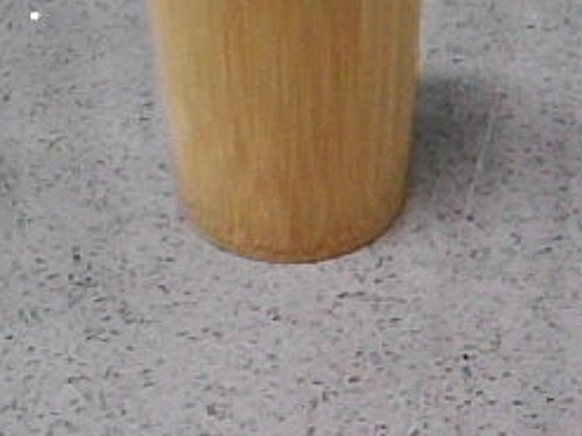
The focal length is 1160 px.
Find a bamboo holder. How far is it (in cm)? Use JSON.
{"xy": [276, 154], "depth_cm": 34.1}
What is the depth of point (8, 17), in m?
0.469
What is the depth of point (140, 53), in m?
0.456
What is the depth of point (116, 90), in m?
0.437
